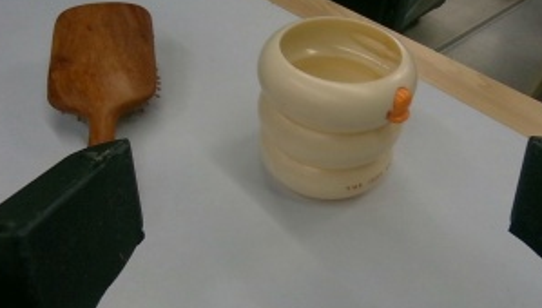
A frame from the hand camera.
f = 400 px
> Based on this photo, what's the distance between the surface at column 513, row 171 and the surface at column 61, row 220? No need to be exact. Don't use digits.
thirty-four centimetres
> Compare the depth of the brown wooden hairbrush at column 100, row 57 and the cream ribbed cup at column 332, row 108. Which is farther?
the brown wooden hairbrush
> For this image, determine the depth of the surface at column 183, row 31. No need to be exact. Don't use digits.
forty-five centimetres
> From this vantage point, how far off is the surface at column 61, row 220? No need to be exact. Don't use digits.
six centimetres
